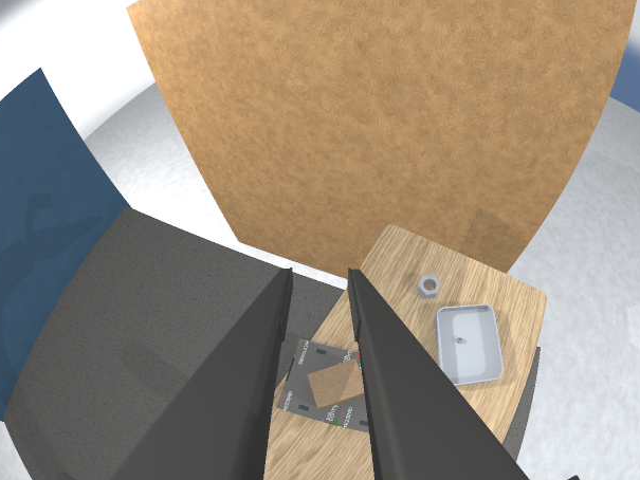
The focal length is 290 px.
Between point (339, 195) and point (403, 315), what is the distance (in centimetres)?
46.4

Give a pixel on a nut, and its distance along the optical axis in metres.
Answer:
(431,281), 0.510 metres

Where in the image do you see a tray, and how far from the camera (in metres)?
(474, 347), 0.430 metres

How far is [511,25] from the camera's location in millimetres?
302

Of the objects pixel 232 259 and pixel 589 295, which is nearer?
pixel 232 259

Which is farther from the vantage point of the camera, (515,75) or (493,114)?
(493,114)

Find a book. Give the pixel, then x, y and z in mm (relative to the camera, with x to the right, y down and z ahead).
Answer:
(302, 393), at (-29, 244, 411)

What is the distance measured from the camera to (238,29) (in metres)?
0.517

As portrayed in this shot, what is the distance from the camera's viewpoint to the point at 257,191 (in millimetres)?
1033

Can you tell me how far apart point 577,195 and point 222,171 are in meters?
2.149

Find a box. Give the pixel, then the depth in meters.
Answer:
(336,384), 0.370 meters

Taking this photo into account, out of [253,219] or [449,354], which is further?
[253,219]

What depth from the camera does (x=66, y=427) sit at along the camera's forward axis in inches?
15.21

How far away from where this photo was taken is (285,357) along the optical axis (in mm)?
476

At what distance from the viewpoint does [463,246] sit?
0.788 m

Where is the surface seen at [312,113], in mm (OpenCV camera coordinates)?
(-19, -307, 651)

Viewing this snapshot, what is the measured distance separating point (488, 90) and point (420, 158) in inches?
9.21

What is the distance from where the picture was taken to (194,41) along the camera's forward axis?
0.580 metres

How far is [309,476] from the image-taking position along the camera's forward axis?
0.347m

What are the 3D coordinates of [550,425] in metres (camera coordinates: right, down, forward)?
(0.949, 0.775, 0.734)

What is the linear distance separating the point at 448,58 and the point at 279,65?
367 millimetres
